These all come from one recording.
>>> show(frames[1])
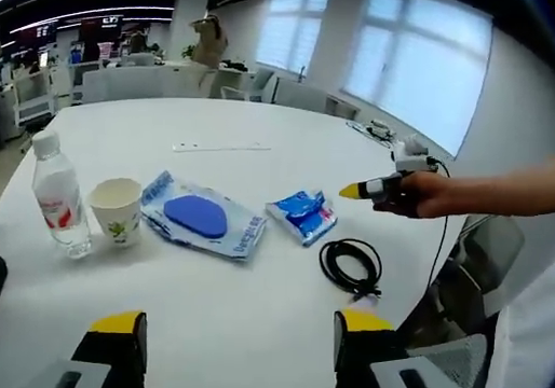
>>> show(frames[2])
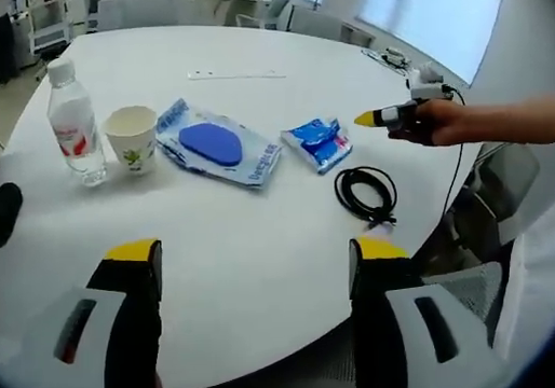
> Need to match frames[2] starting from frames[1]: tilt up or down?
down
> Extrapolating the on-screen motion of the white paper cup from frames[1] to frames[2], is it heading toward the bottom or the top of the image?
the top
